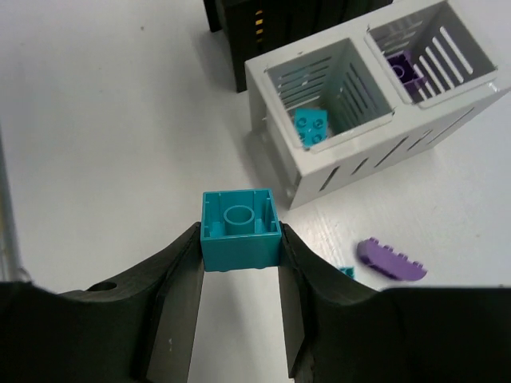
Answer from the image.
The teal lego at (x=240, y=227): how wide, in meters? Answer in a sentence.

The teal lego at (x=240, y=227) is roughly 0.033 m across.

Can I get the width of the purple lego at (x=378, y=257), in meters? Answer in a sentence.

The purple lego at (x=378, y=257) is roughly 0.023 m across.

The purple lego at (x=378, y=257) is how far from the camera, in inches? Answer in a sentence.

The camera is separated from the purple lego at (x=378, y=257) by 12.0 in.

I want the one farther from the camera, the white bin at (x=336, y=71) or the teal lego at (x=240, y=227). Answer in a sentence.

Depth comparison of the white bin at (x=336, y=71) and the teal lego at (x=240, y=227): the farther is the white bin.

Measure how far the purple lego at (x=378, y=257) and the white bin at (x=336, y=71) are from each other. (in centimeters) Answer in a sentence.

The straight-line distance between the purple lego at (x=378, y=257) and the white bin at (x=336, y=71) is 18.4 cm.

